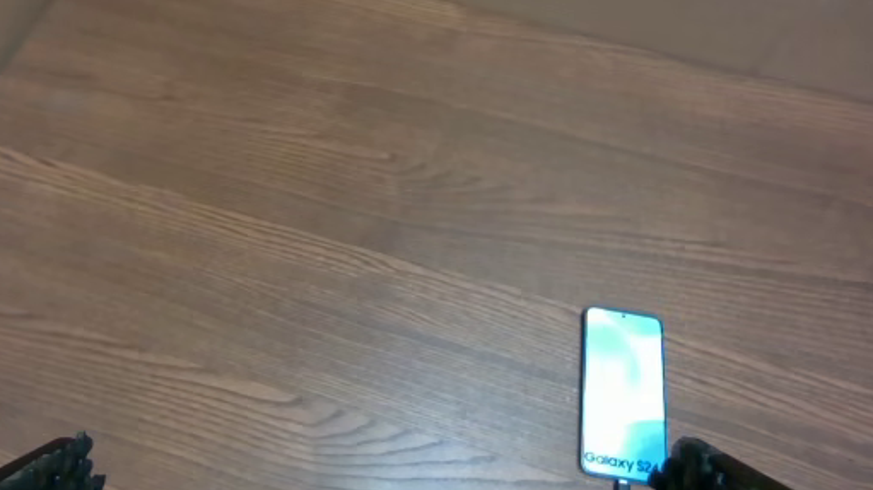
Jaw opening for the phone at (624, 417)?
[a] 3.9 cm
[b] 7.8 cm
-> b
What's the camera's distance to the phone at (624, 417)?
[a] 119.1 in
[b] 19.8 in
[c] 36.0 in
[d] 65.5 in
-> b
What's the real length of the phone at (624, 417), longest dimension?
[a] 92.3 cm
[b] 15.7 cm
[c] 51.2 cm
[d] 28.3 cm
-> b
